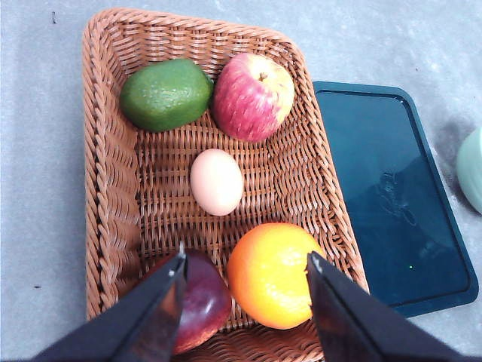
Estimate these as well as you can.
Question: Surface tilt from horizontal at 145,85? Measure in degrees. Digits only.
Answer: 24

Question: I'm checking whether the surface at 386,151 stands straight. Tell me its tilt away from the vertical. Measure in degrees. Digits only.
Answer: 90

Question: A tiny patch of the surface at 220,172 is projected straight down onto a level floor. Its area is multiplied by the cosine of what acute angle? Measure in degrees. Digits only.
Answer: 8

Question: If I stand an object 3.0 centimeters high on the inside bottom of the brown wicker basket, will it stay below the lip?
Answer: yes

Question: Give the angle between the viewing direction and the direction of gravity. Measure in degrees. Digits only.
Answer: 29

